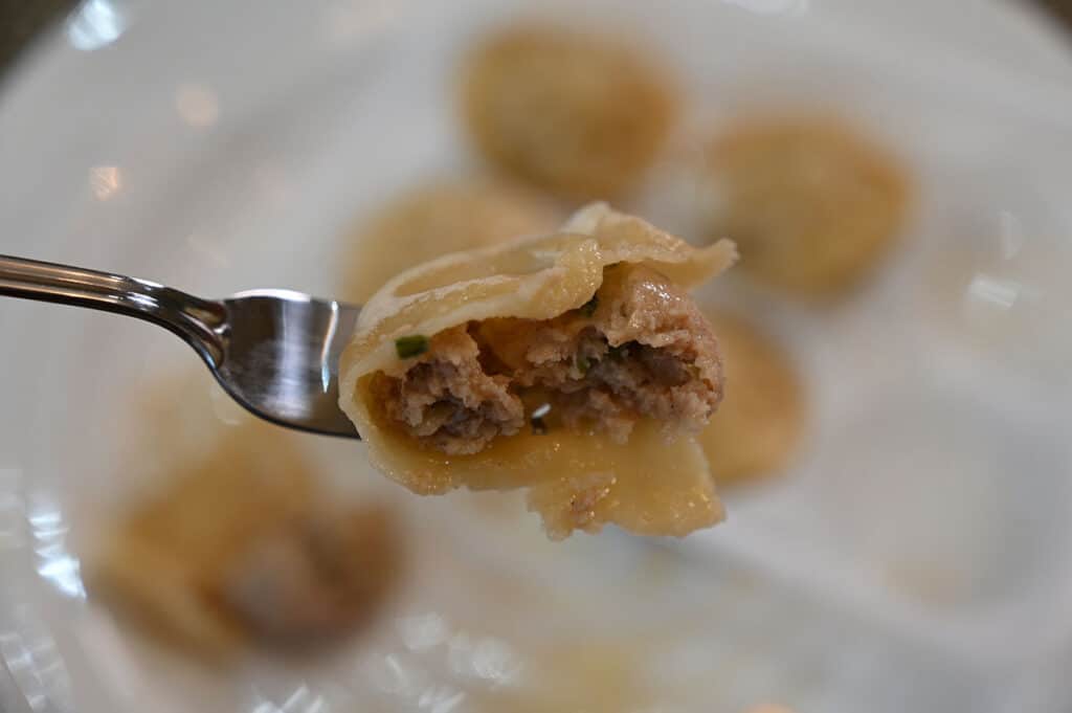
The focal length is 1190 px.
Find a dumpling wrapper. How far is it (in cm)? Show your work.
Pixel: (526, 454)
Edge pixels: (397, 277), (721, 513)
Size in the image = sqrt((721 - 397)^2 + (513 - 277)^2) = 401 px
Physical size: about 5.7 cm
Depth = focal length * physical size / size in the image = 1190 * 5.7 / 401 = 16.9 cm
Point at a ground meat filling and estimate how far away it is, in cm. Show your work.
Pixel: (566, 368)
Edge pixels: (380, 400), (714, 342)
Size in the image = sqrt((714 - 380)^2 + (400 - 342)^2) = 339 px
Physical size: about 4.7 cm
Depth = focal length * physical size / size in the image = 1190 * 4.7 / 339 = 16.5 cm
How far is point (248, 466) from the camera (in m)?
0.22
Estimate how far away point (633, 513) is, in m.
0.17
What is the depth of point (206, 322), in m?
0.18
